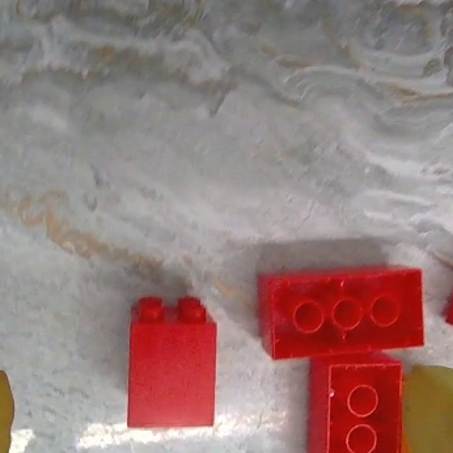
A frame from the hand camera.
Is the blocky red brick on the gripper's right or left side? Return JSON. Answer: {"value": "left"}
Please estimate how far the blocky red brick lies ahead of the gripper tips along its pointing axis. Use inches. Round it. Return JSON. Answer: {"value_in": 3}
